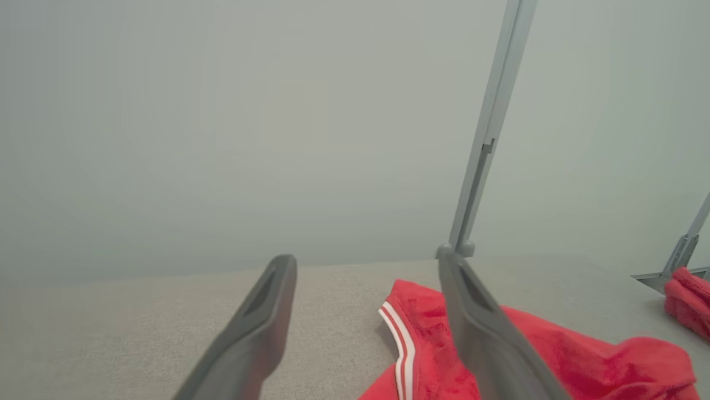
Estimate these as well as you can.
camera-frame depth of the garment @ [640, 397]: 179 mm
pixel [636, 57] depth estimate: 842 mm
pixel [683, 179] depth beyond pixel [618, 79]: 219 mm
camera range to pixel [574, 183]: 941 mm
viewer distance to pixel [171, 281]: 413 mm
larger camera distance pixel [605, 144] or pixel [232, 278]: pixel [605, 144]
